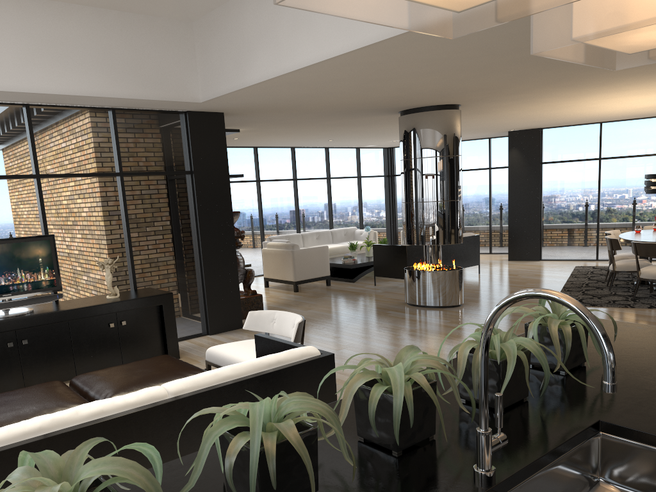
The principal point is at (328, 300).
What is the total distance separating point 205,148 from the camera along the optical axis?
6862 mm

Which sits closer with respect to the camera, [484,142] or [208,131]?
[208,131]

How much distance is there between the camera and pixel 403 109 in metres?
7.64

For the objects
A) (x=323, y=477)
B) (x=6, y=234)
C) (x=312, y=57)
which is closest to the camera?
(x=323, y=477)

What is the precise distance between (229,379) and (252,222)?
9.45 meters

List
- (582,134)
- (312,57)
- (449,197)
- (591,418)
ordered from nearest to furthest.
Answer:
(591,418) < (312,57) < (449,197) < (582,134)

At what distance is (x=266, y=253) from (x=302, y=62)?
590 cm

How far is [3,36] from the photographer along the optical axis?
195 inches

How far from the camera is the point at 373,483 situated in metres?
1.21

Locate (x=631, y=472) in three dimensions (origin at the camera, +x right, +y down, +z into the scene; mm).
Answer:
(760, 431, 1416)

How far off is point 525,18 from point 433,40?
0.67 meters

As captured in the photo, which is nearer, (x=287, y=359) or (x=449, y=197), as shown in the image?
(x=287, y=359)

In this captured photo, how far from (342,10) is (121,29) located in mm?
5270

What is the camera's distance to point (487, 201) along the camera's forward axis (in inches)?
534

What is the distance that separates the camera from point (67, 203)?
6.03m

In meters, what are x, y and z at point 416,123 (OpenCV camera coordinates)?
(1.19, -2.37, 7.61)

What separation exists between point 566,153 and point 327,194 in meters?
5.23

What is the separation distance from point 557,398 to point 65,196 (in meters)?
5.75

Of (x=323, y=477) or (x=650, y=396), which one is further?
(x=650, y=396)

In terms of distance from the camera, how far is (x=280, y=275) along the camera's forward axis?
10.2 m

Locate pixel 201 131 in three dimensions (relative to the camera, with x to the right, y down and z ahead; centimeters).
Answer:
(-152, -204, 681)

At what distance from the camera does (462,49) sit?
4.48 metres

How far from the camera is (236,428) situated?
1.19m
